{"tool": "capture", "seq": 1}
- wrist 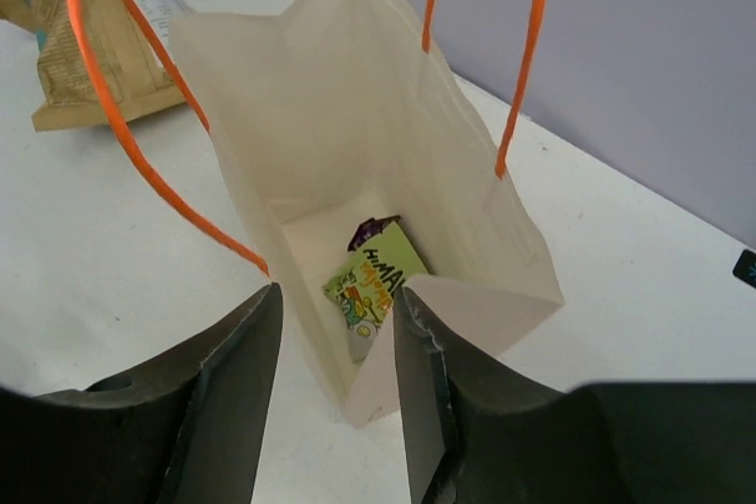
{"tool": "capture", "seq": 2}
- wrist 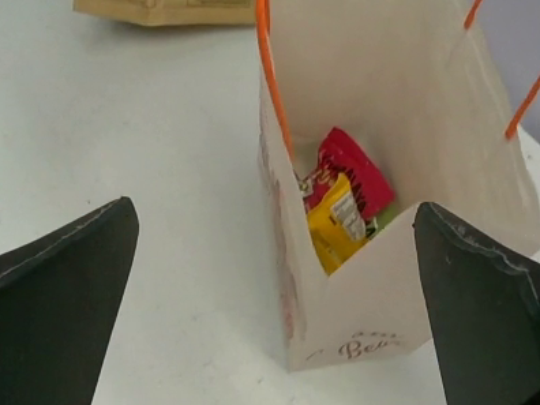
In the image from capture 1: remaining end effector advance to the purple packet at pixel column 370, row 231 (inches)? 8.0 inches
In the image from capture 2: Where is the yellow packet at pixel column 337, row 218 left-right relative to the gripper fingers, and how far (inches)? Right by 1.4 inches
